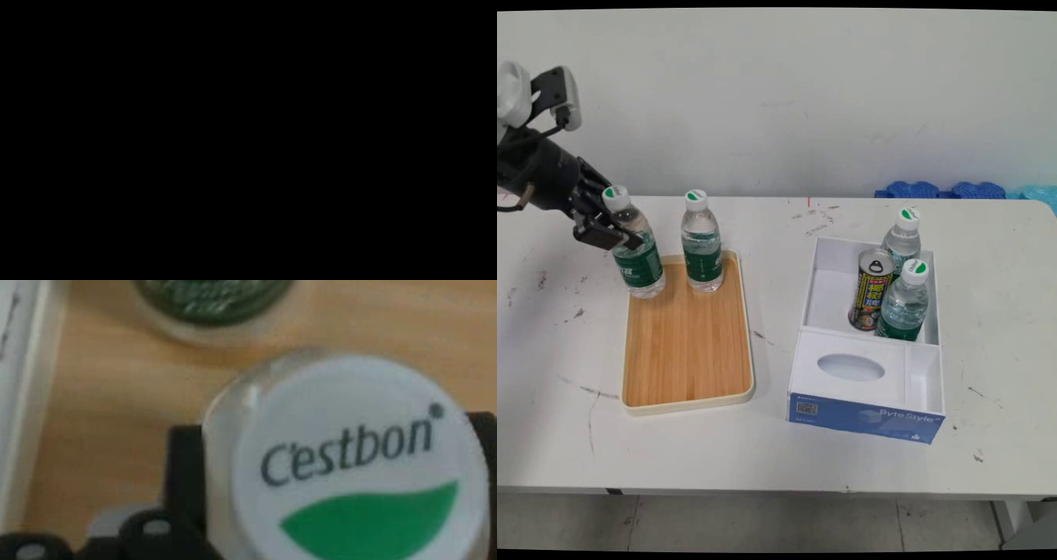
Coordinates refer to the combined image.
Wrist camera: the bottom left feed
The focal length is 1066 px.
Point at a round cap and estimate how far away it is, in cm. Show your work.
Location: (358, 477)
Edge pixels: (232, 482), (487, 482)
Size in pixels = 487 − 232 = 255 px
Actual size ≈ 3.9 cm
Distance = focal length × actual size ÷ size in pixels = 1066 × 3.9 ÷ 255 = 16.3 cm
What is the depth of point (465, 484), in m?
0.166
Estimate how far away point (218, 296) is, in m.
0.330
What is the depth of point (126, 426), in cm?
38.3
